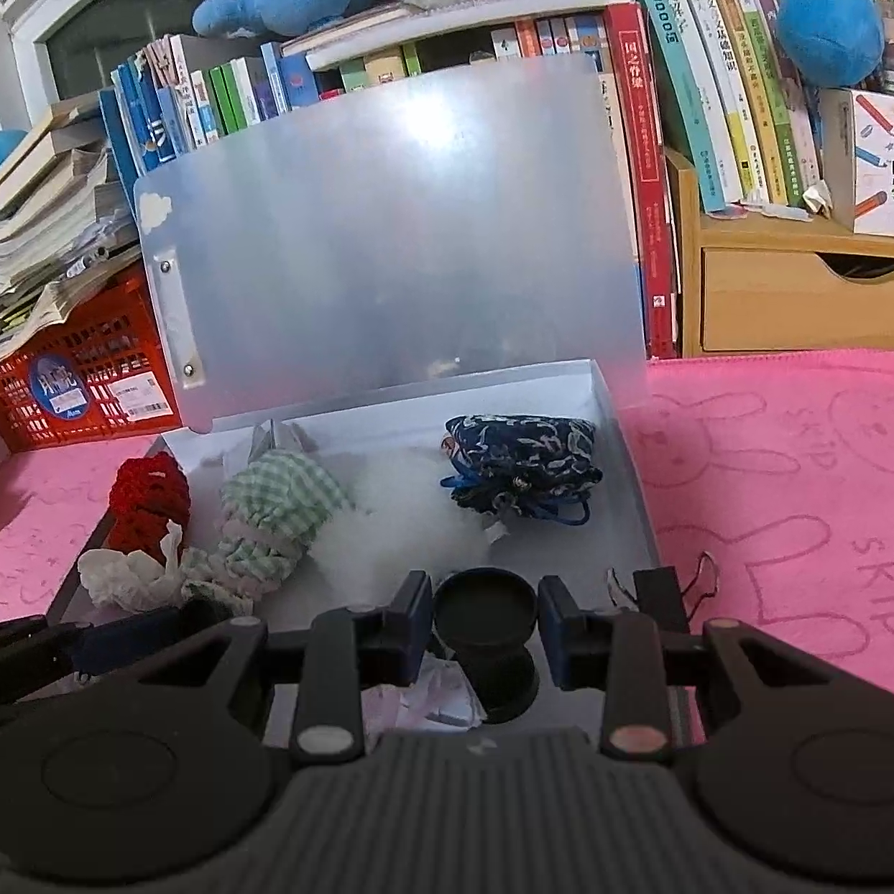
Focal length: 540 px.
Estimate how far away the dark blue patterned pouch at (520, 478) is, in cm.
21.9
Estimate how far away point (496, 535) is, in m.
0.217
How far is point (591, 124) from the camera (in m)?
0.261
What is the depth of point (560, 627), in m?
0.099
